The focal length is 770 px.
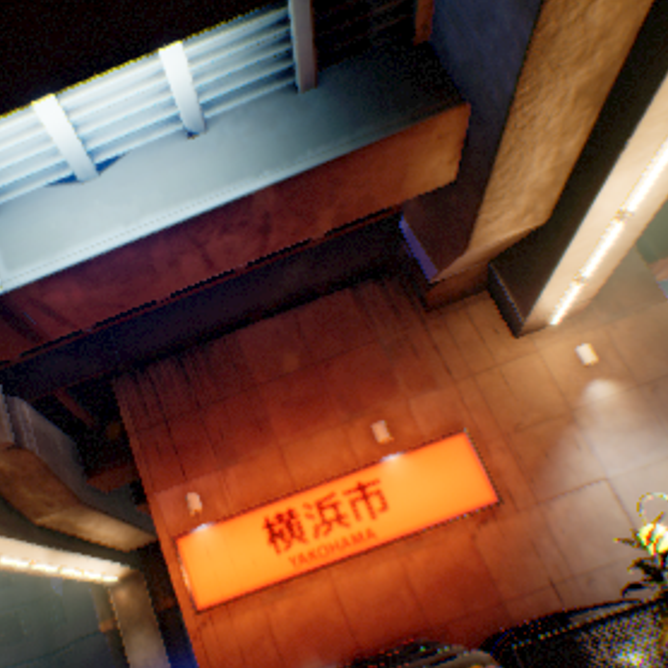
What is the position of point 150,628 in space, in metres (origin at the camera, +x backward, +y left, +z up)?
(-28.58, 7.08, -11.22)

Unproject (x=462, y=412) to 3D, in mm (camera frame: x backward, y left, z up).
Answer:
(-17696, -2626, -1690)

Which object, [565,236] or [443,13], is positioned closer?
[443,13]

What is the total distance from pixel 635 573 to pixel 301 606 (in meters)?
6.53

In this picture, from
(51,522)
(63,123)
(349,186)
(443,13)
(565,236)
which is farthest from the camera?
(51,522)

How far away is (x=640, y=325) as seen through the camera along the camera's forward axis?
60.1 ft

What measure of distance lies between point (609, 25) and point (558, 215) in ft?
14.8

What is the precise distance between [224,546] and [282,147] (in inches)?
362

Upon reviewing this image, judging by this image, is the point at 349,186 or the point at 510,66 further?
the point at 349,186

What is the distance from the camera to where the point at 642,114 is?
409 inches

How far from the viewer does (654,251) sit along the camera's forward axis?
74.6 feet

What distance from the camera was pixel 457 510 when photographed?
55.1ft

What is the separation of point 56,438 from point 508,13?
15.0 m

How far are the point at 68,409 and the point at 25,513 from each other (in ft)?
9.62

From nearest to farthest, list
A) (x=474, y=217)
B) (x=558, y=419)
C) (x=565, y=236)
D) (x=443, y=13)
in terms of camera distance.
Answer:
(x=443, y=13) < (x=474, y=217) < (x=565, y=236) < (x=558, y=419)

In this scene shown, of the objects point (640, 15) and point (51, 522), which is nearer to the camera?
point (640, 15)

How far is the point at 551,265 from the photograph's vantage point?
1470 centimetres

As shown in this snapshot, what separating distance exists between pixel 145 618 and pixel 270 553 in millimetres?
14921

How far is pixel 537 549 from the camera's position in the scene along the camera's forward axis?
1673cm

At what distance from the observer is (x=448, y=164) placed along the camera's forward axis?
12.7m

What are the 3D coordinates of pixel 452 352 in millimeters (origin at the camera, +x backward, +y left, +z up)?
(-18154, -2492, -392)

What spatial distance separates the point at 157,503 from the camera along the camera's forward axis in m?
17.0

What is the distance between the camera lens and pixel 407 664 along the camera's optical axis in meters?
10.5
